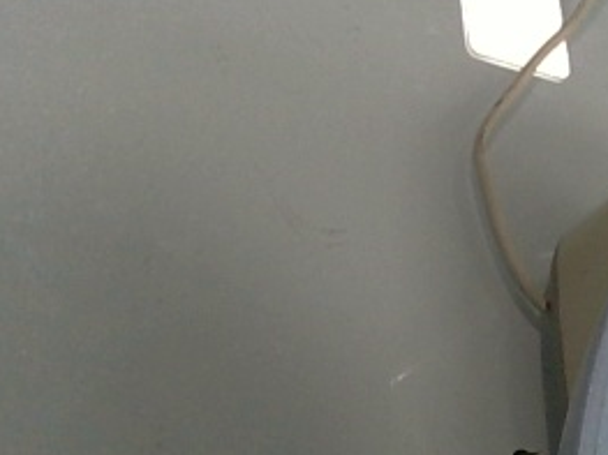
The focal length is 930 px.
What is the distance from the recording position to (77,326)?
0.386 metres

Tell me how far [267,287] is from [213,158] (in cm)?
7.0

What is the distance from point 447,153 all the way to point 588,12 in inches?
7.78

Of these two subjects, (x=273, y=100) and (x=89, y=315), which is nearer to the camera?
(x=89, y=315)

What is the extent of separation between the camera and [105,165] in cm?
42.8

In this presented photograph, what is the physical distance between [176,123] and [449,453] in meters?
0.201

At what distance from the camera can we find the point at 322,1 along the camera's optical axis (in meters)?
0.531

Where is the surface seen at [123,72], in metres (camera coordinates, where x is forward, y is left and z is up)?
(0.457, 0.084, 0.073)

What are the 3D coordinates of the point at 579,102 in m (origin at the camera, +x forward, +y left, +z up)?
(0.573, -0.175, 0.080)

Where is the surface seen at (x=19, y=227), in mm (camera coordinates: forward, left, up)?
(399, 115, 0)

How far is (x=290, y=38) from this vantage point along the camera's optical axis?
1.665 feet

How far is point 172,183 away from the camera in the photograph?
43.6 centimetres

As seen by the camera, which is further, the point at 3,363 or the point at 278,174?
the point at 278,174

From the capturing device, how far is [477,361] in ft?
1.470

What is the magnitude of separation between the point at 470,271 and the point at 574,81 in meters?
0.182

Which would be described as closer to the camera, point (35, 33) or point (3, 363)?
point (3, 363)

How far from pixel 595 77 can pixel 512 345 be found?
224mm

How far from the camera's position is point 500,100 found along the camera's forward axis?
542mm

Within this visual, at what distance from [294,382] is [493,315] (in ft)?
0.388

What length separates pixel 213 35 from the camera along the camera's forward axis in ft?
1.603

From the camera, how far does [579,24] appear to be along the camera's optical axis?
0.611 m
